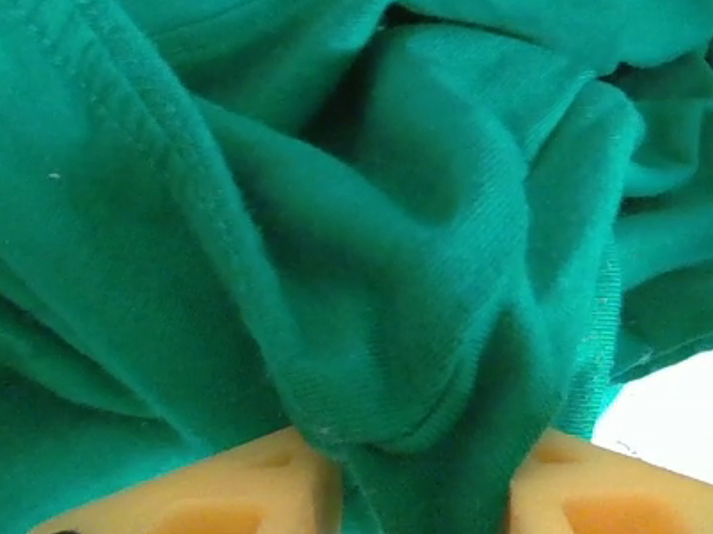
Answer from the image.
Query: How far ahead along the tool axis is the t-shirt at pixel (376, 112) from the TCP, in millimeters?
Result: 37 mm along the approach axis.
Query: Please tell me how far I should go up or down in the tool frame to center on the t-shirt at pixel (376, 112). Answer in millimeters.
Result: Move the gripper 35 mm up.
